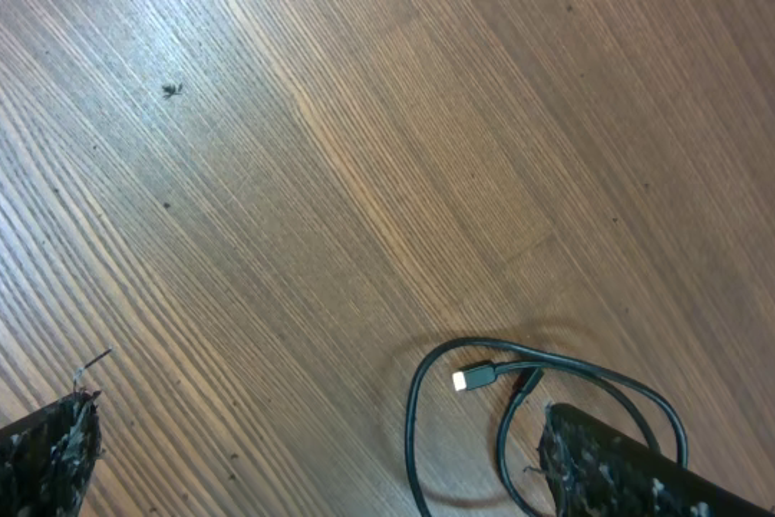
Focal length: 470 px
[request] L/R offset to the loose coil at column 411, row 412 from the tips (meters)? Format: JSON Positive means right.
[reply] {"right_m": 0.055}
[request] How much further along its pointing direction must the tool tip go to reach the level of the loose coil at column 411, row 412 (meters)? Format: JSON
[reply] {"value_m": 0.155}
